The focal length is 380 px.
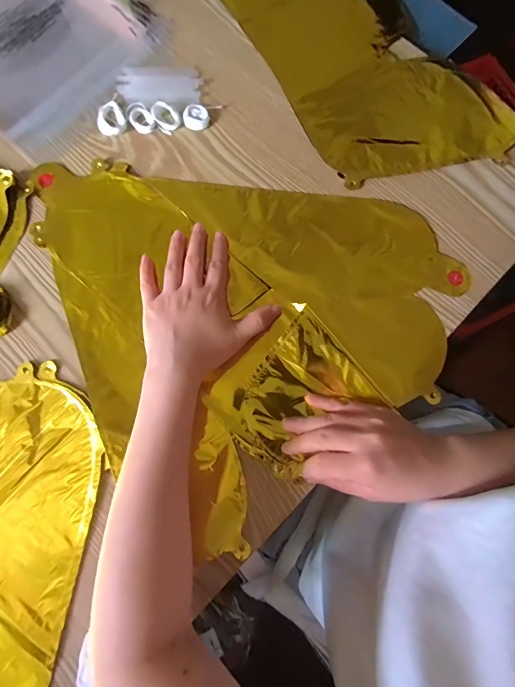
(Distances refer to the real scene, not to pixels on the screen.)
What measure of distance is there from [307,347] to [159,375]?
13.8 cm

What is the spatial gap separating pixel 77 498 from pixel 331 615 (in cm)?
24.1

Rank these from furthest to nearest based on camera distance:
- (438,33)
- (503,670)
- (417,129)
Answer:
1. (438,33)
2. (417,129)
3. (503,670)

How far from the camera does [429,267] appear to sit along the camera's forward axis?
0.385 metres

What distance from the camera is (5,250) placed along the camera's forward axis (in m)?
0.395

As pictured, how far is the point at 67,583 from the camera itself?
1.085 ft

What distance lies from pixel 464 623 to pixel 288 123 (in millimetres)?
455

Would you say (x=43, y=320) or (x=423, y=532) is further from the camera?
(x=43, y=320)

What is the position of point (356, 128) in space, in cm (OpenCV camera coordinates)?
(10.5, -22.6, 40.4)

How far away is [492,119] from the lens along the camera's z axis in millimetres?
428

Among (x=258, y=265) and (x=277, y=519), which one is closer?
(x=277, y=519)

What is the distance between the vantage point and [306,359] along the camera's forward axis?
36.3 centimetres

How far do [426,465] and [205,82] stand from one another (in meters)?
0.456

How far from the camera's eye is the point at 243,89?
42.9 centimetres

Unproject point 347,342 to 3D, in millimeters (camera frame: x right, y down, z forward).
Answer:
(87, -1, 370)

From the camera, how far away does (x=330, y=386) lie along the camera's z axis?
0.356 metres

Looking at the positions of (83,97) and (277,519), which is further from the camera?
(83,97)

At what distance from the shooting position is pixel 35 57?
446 mm

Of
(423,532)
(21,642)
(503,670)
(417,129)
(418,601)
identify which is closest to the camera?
(503,670)

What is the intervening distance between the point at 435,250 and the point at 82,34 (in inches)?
18.71

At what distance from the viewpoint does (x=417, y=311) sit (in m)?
0.378

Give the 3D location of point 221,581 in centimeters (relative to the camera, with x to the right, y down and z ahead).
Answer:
(-3.1, 20.5, 33.1)

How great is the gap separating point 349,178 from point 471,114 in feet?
0.523
